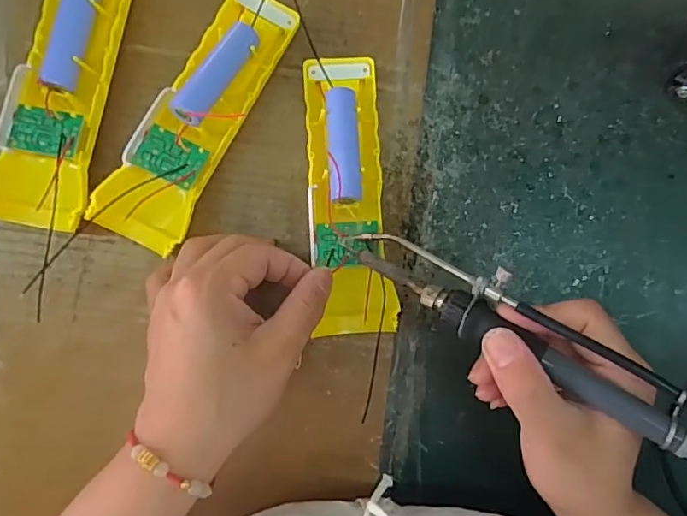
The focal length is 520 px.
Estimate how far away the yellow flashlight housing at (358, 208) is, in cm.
29.6
